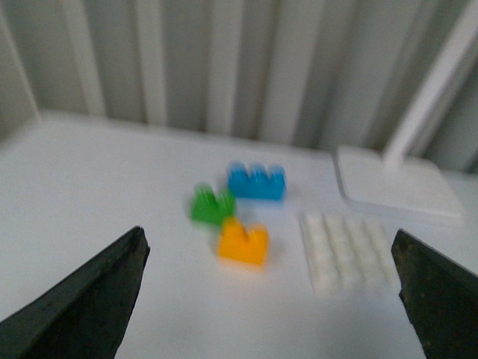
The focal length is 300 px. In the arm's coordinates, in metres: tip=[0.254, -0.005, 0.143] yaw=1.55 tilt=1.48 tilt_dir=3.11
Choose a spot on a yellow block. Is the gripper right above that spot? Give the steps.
Yellow block: at (243, 241)
Spot straight below the gripper: below the picture
Error right in the picture ≈ 0.015 m
Error up in the picture ≈ 0.195 m
Picture right, in the arm's axes = (cos(yaw), sin(yaw)) = (cos(1.55), sin(1.55)) = (0.021, 1.000)
Picture up, in the arm's axes = (-sin(yaw), cos(yaw)) = (-1.000, 0.021)
Move = error right × picture right + error up × picture up = 0.015 × (0.021, 1.000) + 0.195 × (-1.000, 0.021) = (-0.195, 0.019) m
New position = tip + move = (0.254, -0.005) + (-0.195, 0.019) = (0.059, 0.014) m
Distance to move = √((-0.195)² + 0.019²) = 0.196 m
Lined up (within 0.02 m)? 0.196 ≥ 0.02, so no
